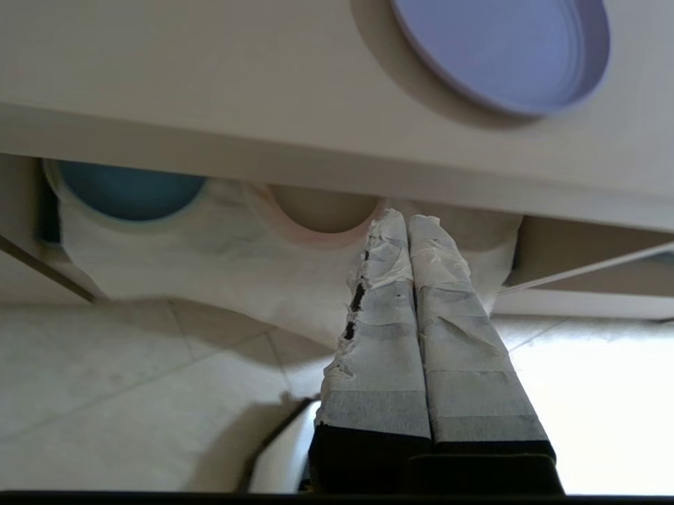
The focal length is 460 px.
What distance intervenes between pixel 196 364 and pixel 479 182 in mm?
890

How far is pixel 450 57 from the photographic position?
0.321 m

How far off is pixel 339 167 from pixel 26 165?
47.3cm

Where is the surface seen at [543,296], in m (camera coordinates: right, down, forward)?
(0.450, 0.094, 0.948)

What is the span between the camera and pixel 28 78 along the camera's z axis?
24.9cm

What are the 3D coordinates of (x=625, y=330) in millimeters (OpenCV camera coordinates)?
(959, 256, 1422)

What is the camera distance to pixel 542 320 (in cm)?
133.3

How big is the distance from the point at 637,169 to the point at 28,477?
45.23 inches

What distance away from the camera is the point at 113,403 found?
0.995 metres

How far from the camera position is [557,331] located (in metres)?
1.342

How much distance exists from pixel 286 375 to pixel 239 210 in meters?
0.553

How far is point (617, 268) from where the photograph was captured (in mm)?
962

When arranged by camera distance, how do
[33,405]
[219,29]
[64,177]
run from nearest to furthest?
[219,29]
[64,177]
[33,405]

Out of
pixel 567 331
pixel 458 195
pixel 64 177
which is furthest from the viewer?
pixel 567 331

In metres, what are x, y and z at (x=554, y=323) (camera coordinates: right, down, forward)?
(0.673, 0.219, 1.345)

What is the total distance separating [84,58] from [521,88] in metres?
0.289

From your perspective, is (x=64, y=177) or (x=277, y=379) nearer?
(x=64, y=177)

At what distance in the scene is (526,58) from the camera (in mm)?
347

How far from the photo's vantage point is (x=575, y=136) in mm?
349

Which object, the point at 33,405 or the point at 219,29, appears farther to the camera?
the point at 33,405

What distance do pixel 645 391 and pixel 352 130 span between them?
1.562 metres

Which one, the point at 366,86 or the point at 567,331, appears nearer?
the point at 366,86

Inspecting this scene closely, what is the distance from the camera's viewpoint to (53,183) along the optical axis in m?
0.606
